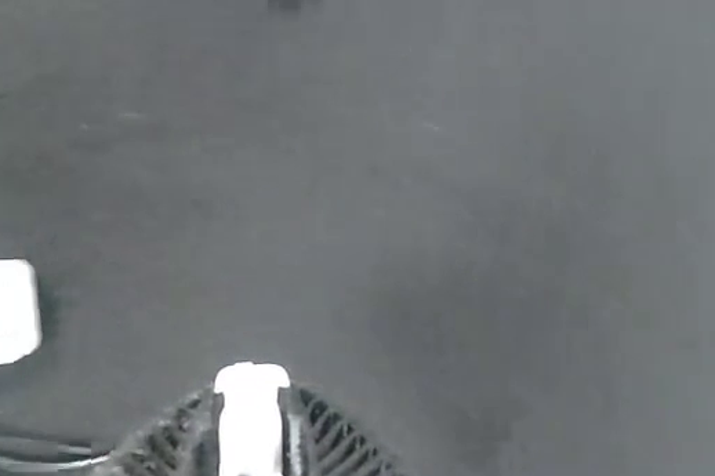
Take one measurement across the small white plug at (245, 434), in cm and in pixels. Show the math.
Real size ≈ 1.2 cm
Edges: (218, 434), (283, 434)
Apparent size = 283 - 218 = 65 px
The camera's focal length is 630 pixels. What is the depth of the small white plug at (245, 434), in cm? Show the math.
Depth = focal length * real size / apparent size = 630 * 1.2 / 65 = 11.6 cm
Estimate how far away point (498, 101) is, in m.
0.23
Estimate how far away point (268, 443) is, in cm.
11.9
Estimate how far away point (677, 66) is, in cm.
24.5
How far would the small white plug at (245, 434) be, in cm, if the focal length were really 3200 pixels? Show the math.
Depth = focal length * real size / apparent size = 3200 * 1.2 / 65 = 59.1 cm
